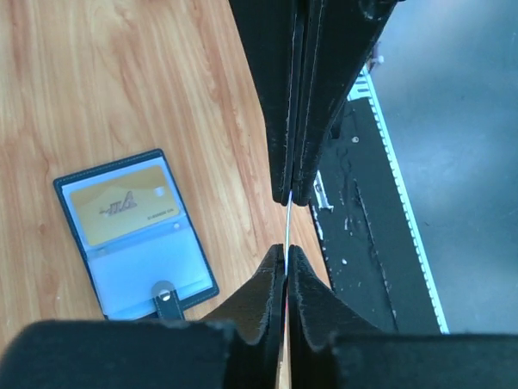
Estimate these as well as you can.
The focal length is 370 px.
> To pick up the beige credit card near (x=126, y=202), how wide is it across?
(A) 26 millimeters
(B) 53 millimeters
(B)
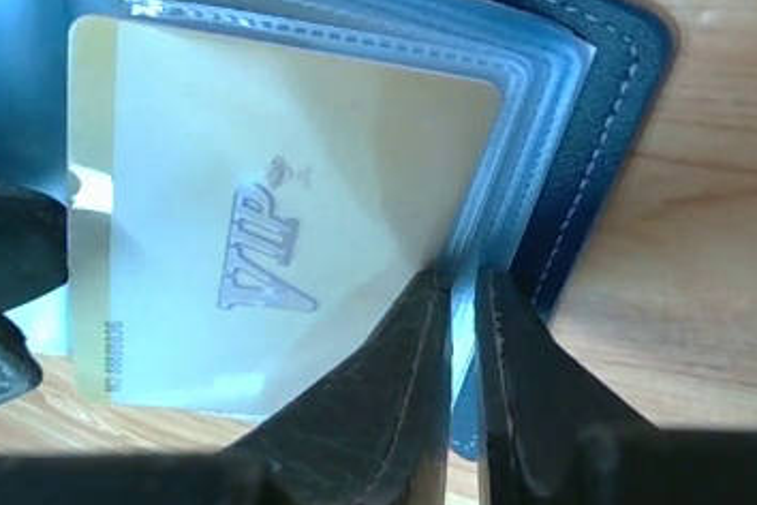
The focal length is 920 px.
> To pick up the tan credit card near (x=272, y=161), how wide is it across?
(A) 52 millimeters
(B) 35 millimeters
(A)
